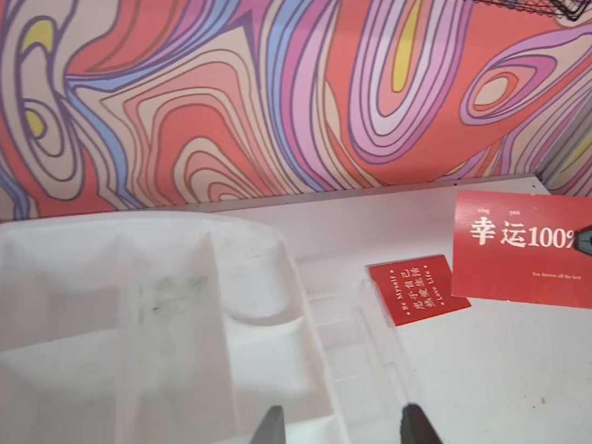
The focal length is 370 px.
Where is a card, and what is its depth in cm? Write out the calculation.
Position in the image: (517, 256)
Endpoints: (536, 303), (542, 195)
Size in the image = sqrt((542 - 536)^2 + (303 - 195)^2) = 108 px
True size: about 9.4 cm
Distance from the camera = focal length * true size / size in the image = 370 * 9.4 / 108 = 32.2 cm
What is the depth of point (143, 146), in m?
0.50
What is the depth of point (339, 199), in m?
0.65
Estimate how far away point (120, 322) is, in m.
0.20
